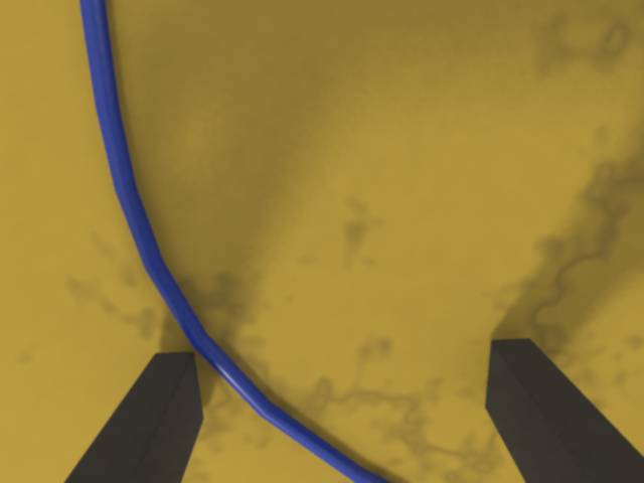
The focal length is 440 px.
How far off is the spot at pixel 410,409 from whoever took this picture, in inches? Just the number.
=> 4.3
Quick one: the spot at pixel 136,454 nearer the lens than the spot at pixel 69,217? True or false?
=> True
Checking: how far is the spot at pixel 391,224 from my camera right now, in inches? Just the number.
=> 3.7
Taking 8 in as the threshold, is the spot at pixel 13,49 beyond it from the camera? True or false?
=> False
